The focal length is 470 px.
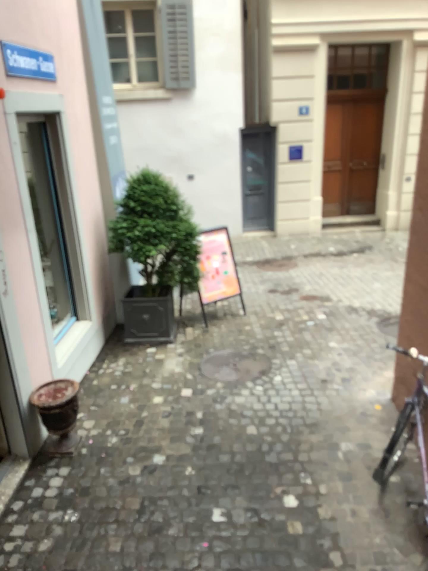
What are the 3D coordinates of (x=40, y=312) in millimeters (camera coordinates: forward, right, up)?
(3631, -1336, -255)

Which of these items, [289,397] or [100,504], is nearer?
[100,504]

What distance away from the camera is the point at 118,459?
11.2 feet

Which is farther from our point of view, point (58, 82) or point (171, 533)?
point (58, 82)

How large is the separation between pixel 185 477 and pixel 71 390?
40.7 inches

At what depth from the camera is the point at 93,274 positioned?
4.93 meters

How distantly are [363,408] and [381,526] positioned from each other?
1.17m

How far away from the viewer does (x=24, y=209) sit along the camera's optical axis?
11.0ft

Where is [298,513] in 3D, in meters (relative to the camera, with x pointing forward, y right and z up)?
(2.86, 0.52, -1.42)

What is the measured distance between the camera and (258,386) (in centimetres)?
423

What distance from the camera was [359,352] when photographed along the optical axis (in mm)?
4766

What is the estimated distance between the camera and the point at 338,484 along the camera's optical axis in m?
3.07

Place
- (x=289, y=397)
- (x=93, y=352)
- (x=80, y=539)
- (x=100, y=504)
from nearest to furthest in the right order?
(x=80, y=539), (x=100, y=504), (x=289, y=397), (x=93, y=352)

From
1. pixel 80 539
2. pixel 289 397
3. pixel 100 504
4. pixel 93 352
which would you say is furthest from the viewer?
pixel 93 352

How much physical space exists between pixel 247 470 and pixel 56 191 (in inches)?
117

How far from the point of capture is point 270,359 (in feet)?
15.5

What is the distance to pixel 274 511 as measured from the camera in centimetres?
289

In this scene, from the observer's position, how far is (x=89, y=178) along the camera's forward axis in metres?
4.88

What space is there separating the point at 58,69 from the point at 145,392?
2948mm

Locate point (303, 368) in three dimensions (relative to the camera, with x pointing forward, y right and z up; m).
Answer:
(4.50, 0.86, -0.85)

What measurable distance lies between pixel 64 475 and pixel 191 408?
112 centimetres

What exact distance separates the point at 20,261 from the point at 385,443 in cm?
289

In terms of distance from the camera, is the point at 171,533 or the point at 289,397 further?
the point at 289,397
